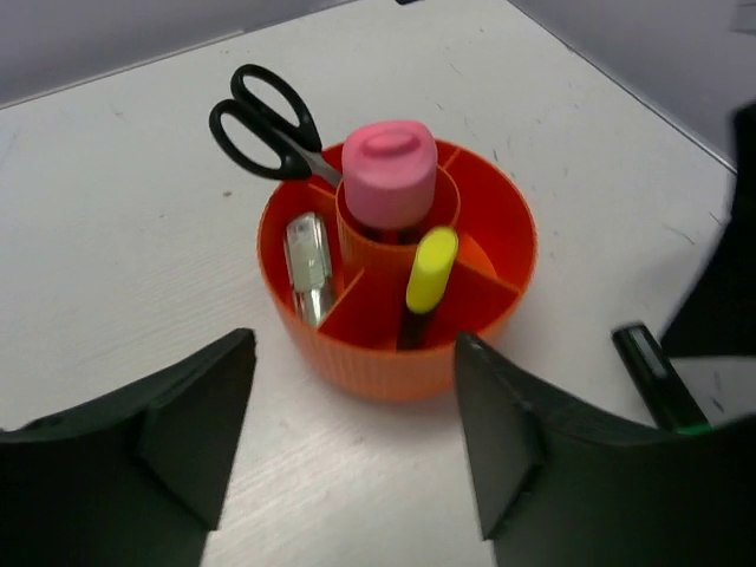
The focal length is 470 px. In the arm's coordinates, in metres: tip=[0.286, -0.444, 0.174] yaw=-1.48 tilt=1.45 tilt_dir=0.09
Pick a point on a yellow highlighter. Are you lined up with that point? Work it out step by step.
Yellow highlighter: at (434, 256)
Where the gripper would land if it went straight down: (354, 453)
Error right in the picture ≈ 0.033 m
Error up in the picture ≈ 0.049 m
Picture right, in the arm's axes = (cos(yaw), sin(yaw)) = (cos(-1.48), sin(-1.48)) = (0.091, -0.996)
Picture up, in the arm's axes = (-sin(yaw), cos(yaw)) = (0.996, 0.091)
Move = error right × picture right + error up × picture up = 0.033 × (0.091, -0.996) + 0.049 × (0.996, 0.091) = (0.052, -0.028) m
Goal = tip + move = (0.286, -0.444) + (0.052, -0.028) = (0.338, -0.472) m
Distance to move = √(0.052² + (-0.028)²) = 0.059 m
Lined up (within 0.02 m)? 0.059 ≥ 0.02, so no
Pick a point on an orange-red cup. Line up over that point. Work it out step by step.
Orange-red cup: at (350, 349)
Where the gripper would land if it went straight down: (354, 453)
Error right in the picture ≈ -0.002 m
Error up in the picture ≈ 0.024 m
Picture right, in the arm's axes = (cos(yaw), sin(yaw)) = (cos(-1.48), sin(-1.48)) = (0.091, -0.996)
Picture up, in the arm's axes = (-sin(yaw), cos(yaw)) = (0.996, 0.091)
Move = error right × picture right + error up × picture up = -0.002 × (0.091, -0.996) + 0.024 × (0.996, 0.091) = (0.024, 0.004) m
Goal = tip + move = (0.286, -0.444) + (0.024, 0.004) = (0.310, -0.440) m
Distance to move = √(0.024² + 0.004²) = 0.024 m
Already lined up (within 0.02 m)? 0.024 ≥ 0.02, so no
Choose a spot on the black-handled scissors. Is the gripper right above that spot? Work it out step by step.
Black-handled scissors: at (298, 144)
Where the gripper would land if it went straight down: (354, 453)
Error right in the picture ≈ -0.036 m
Error up in the picture ≈ 0.147 m
Picture right, in the arm's axes = (cos(yaw), sin(yaw)) = (cos(-1.48), sin(-1.48)) = (0.091, -0.996)
Picture up, in the arm's axes = (-sin(yaw), cos(yaw)) = (0.996, 0.091)
Move = error right × picture right + error up × picture up = -0.036 × (0.091, -0.996) + 0.147 × (0.996, 0.091) = (0.143, 0.049) m
Goal = tip + move = (0.286, -0.444) + (0.143, 0.049) = (0.429, -0.395) m
Distance to move = √(0.143² + 0.049²) = 0.151 m
Lined up (within 0.02 m)? 0.151 ≥ 0.02, so no
